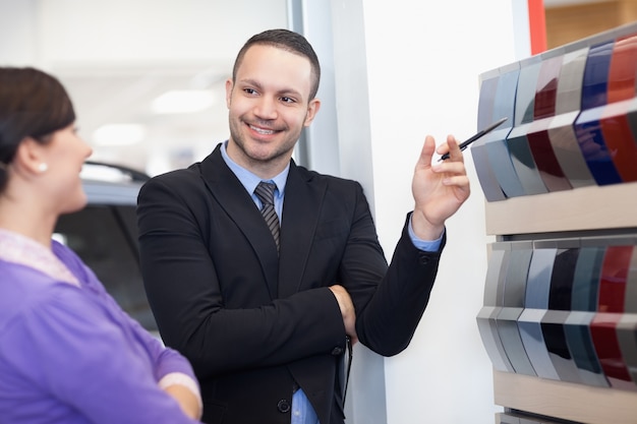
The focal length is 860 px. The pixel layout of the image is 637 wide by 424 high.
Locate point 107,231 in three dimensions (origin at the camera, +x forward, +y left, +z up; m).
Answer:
(3.04, 0.75, -0.07)

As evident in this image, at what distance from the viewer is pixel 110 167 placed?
10.5 feet

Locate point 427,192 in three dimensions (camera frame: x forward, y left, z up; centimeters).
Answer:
(174, -22, 4)

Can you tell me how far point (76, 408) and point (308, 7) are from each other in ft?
5.89

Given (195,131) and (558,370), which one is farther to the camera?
(195,131)

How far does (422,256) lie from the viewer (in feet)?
5.78

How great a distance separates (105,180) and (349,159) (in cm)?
120

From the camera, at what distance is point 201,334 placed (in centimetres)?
170

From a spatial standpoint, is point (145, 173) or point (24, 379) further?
point (145, 173)

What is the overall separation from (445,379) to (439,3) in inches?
37.1

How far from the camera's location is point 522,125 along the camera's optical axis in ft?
5.44

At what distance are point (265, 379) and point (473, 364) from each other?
60 cm

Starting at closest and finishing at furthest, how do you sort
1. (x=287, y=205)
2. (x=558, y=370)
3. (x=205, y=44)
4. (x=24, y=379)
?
(x=24, y=379)
(x=558, y=370)
(x=287, y=205)
(x=205, y=44)

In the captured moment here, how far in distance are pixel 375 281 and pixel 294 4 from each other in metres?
1.16

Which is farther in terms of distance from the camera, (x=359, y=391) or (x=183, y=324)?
(x=359, y=391)

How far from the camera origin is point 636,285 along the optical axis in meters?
1.42

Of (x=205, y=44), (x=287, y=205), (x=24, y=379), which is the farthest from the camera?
(x=205, y=44)

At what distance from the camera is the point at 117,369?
1.06m

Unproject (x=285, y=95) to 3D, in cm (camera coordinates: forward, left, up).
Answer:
(198, 8, 27)

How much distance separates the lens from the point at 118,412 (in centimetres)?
105

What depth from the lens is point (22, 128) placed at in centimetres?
112

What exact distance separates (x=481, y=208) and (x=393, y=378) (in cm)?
47

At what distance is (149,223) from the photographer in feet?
5.99
